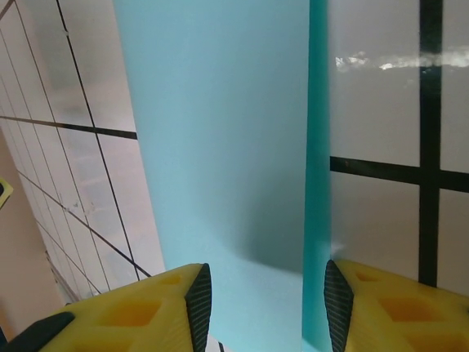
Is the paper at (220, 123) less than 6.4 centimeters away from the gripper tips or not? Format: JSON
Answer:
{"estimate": true}
